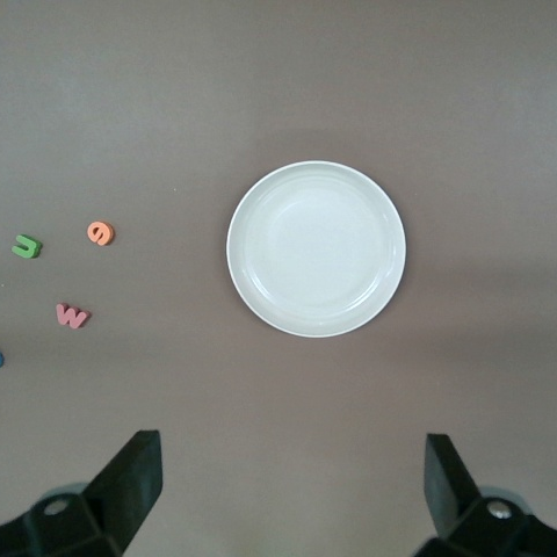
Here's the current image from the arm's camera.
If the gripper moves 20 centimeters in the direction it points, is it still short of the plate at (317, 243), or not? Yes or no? Yes
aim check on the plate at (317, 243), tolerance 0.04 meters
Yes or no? No
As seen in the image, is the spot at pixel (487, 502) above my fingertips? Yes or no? No
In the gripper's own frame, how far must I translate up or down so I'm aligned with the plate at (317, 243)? Up: 6.1 centimeters
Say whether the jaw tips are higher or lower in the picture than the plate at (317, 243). Lower
